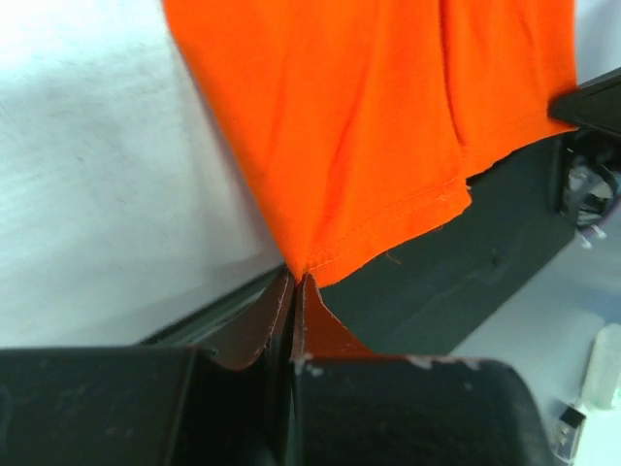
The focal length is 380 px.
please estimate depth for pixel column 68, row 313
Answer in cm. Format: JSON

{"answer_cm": 12.6}

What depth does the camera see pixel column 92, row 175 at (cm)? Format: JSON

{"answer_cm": 11.7}

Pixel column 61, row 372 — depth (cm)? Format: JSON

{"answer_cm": 3.2}

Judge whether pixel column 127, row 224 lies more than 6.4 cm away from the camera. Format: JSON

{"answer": true}

